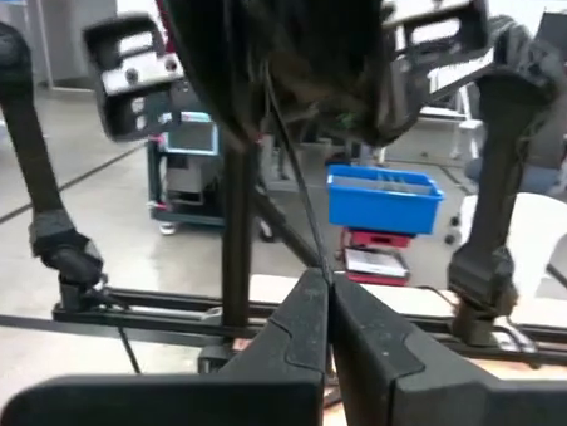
point [117, 221] or point [181, 273] farther away: point [117, 221]
point [191, 137] or point [137, 108] farther away: point [191, 137]
point [53, 329] or point [543, 161] farther away: point [543, 161]
depth to point [178, 205]: 2.6 m
